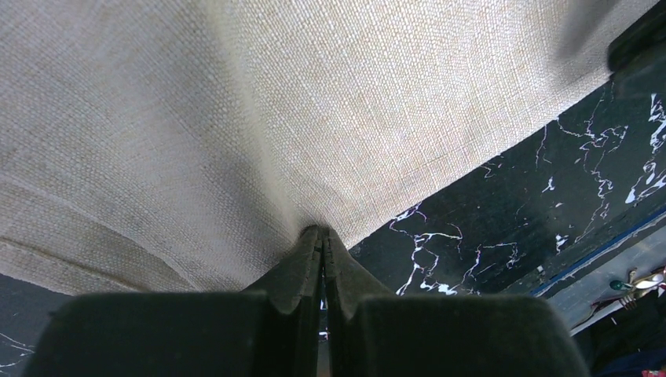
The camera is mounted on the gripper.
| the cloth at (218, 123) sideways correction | 1 inch to the left |
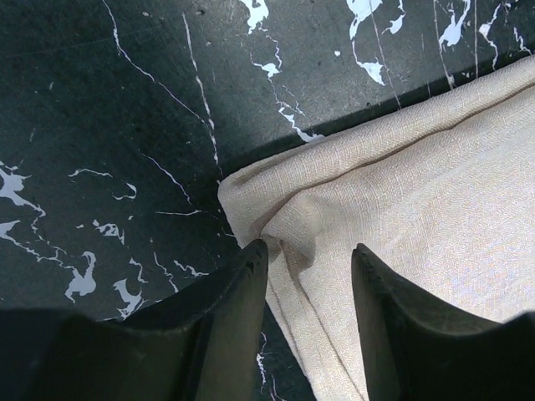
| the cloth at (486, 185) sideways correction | 4 inches to the right |
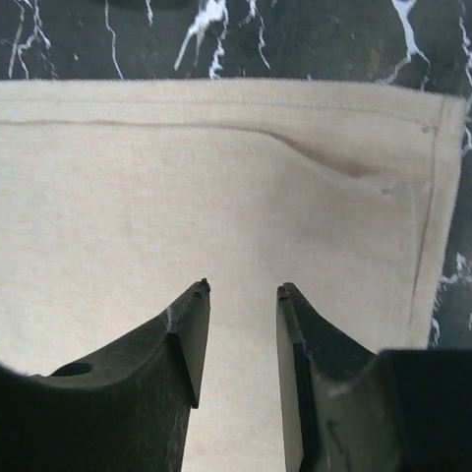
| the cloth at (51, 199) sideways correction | 4 inches to the left |
